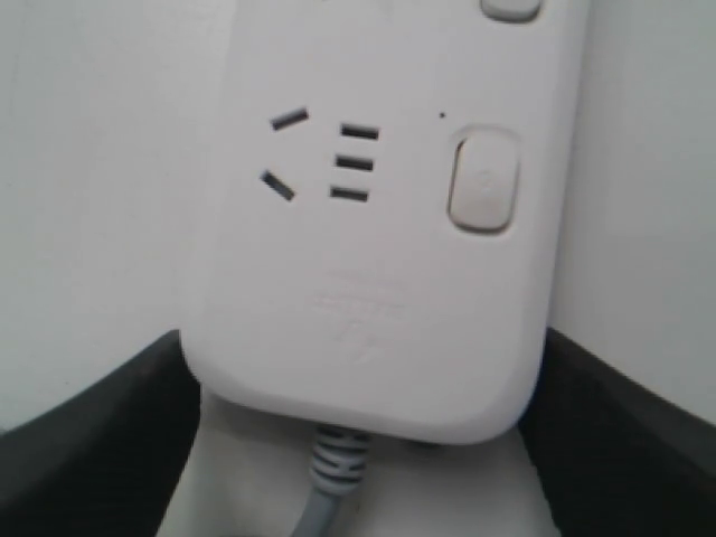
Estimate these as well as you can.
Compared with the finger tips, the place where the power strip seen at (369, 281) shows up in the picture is higher.
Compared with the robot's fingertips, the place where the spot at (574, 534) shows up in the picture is lower.
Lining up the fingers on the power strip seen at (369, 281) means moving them 1 mm to the right and 29 mm up.
